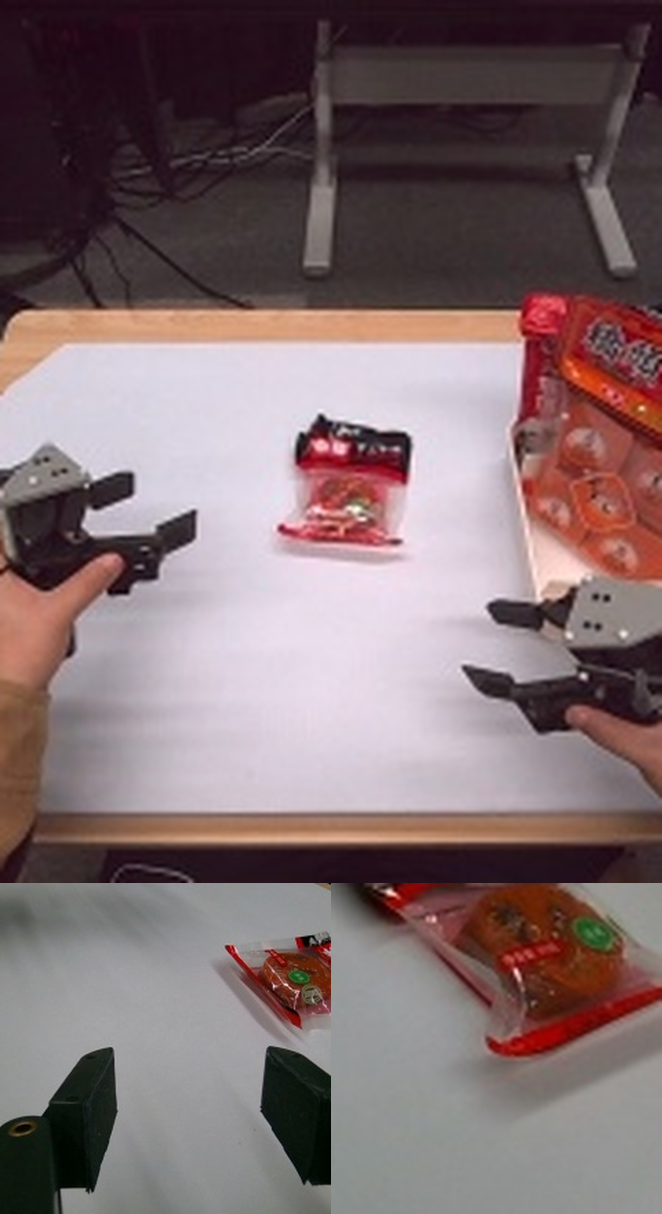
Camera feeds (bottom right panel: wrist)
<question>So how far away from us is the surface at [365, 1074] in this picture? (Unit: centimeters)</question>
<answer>22.6cm</answer>
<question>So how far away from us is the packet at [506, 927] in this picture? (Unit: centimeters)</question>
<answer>26.5cm</answer>
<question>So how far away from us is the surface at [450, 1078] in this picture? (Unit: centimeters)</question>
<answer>23.6cm</answer>
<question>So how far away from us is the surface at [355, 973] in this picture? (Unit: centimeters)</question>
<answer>25.5cm</answer>
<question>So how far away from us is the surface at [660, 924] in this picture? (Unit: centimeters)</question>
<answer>33.7cm</answer>
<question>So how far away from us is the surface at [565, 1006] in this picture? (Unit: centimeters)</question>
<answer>25.5cm</answer>
